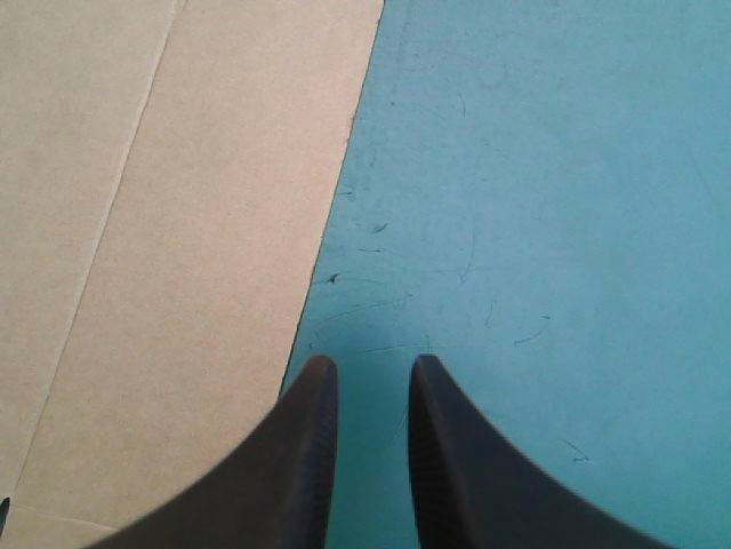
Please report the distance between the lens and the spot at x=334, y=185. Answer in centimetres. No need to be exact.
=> Estimated at 27 cm.
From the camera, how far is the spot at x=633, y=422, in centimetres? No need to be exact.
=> Maybe 26 cm.
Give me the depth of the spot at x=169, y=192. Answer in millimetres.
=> 266 mm from the camera.
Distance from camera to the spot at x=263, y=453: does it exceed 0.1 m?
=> No.
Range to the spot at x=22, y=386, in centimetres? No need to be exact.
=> It's 25 cm away.
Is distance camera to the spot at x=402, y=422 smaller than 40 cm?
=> Yes.
